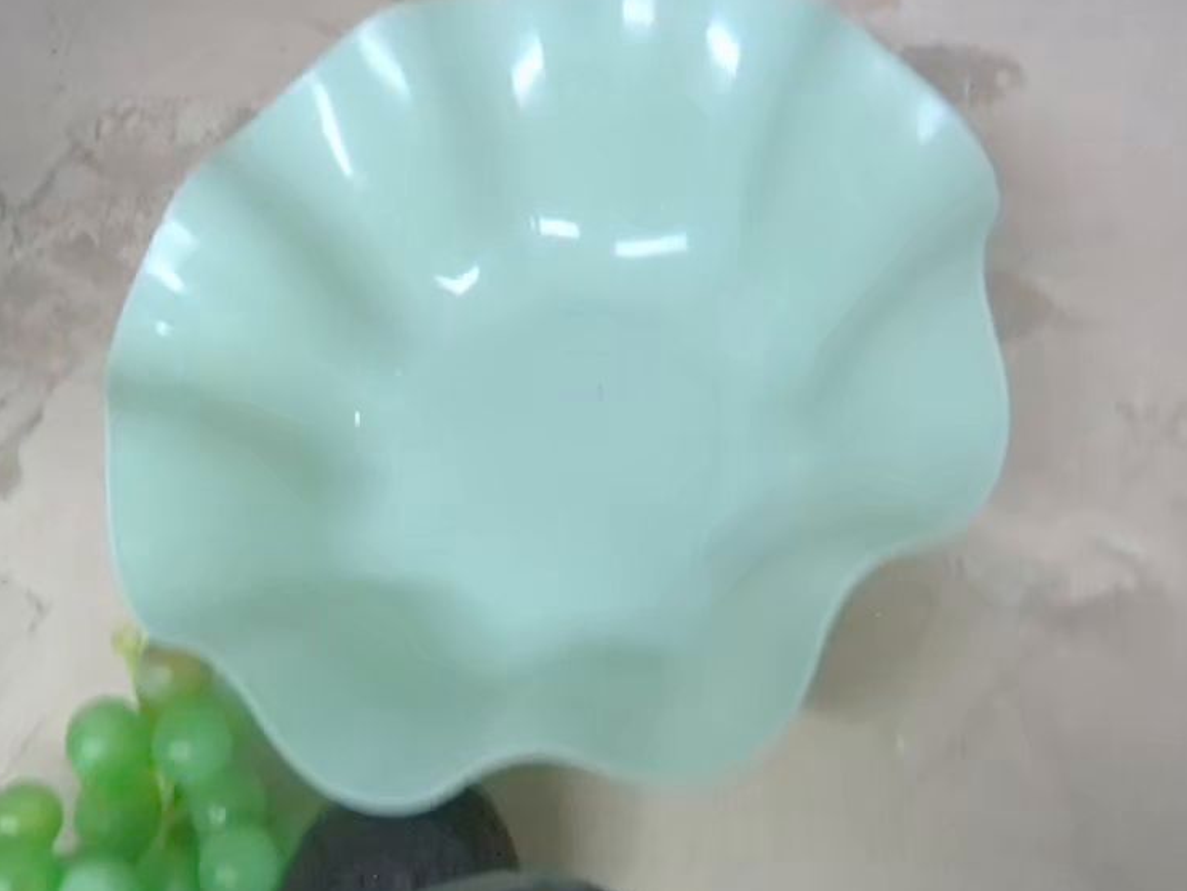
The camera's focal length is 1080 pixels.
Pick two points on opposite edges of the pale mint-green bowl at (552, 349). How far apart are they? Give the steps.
Actual size: about 21.2 cm
Edges: (254, 709), (862, 33)
Size in pixels = sqrt((862 - 254)^2 + (709 - 33)^2) = 909 px
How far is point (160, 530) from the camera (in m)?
0.27
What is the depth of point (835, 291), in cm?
28.7
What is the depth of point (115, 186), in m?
0.41
